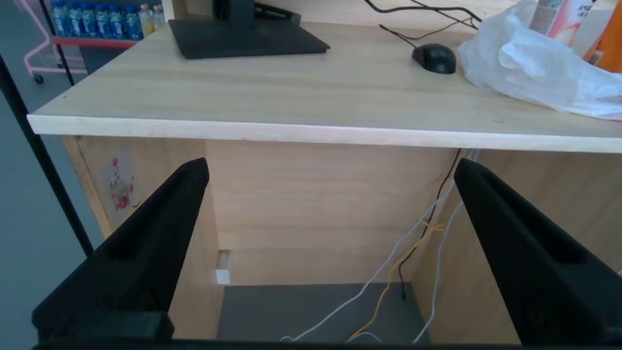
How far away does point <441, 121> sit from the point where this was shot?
about 34.5 cm

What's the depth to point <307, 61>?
about 47.1 cm

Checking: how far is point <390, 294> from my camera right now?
about 122.0 cm

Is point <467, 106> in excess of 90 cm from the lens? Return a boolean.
false

